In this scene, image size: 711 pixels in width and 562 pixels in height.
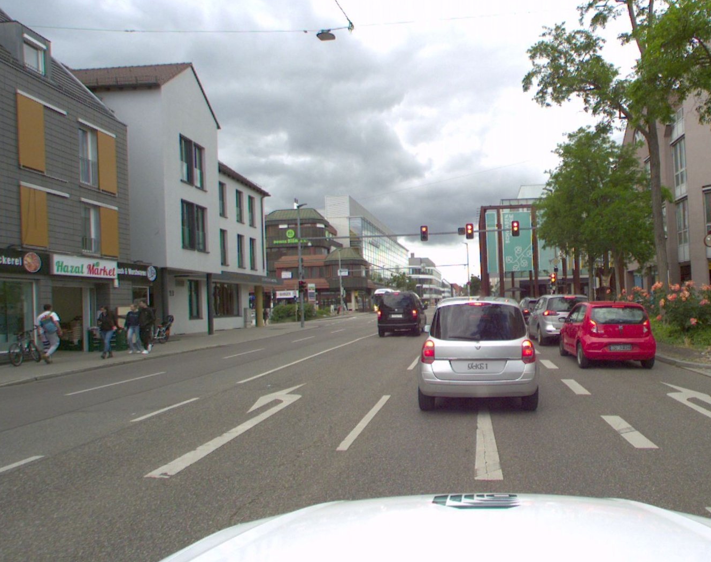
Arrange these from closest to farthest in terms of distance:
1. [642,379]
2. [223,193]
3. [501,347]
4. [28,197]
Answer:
[501,347]
[642,379]
[28,197]
[223,193]

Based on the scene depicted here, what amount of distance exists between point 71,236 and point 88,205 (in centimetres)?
174

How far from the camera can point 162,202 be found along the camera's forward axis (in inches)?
1027

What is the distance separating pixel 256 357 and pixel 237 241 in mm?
24815

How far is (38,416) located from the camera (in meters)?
8.48

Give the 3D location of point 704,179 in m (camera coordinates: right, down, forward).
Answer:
(19.40, -5.63, 25.56)

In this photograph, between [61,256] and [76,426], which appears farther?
[61,256]

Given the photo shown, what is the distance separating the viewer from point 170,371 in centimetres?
1361

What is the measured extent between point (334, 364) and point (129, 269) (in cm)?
1357

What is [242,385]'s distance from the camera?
386 inches

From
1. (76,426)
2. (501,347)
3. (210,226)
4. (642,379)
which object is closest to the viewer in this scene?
(501,347)

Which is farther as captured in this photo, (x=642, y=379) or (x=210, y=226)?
(x=210, y=226)

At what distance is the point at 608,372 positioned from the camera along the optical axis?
31.2 feet

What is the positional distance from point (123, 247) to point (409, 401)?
18.4m

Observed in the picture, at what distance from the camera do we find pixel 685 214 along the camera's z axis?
2850 centimetres

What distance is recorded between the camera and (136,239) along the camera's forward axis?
2625cm

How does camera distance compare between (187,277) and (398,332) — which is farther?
(187,277)

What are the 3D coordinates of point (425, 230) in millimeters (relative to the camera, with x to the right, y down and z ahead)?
(4982, -3333, 34688)

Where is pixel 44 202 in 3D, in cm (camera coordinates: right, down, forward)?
(-958, -242, 1938)

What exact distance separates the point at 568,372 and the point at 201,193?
23839 millimetres

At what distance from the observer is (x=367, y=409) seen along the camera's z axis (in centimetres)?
723

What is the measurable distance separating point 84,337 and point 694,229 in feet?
96.8

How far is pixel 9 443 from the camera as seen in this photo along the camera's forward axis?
6779 millimetres
